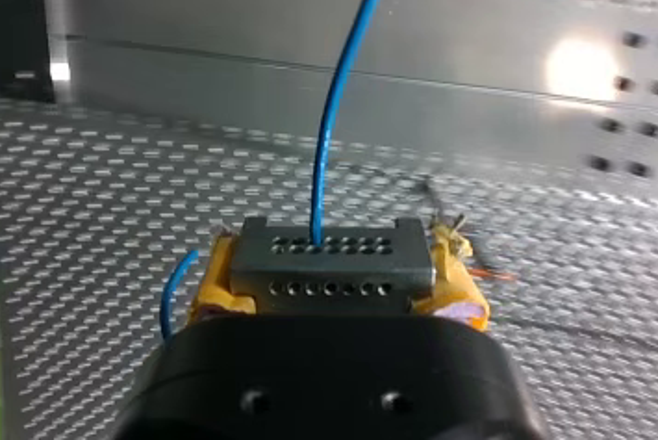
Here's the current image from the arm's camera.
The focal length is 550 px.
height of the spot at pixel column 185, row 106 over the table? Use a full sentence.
Measured up from the table, the spot at pixel column 185, row 106 is at 0.0 cm.
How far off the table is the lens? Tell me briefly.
The camera is 42.7 cm above the table.
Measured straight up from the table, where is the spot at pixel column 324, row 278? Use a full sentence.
Measured up from the table, the spot at pixel column 324, row 278 is at 32.2 cm.
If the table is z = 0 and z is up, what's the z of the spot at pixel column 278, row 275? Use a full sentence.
Relative to the table, the height of the spot at pixel column 278, row 275 is 32.1 cm.
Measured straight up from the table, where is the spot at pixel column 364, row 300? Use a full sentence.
The spot at pixel column 364, row 300 is 32.2 cm above the table.
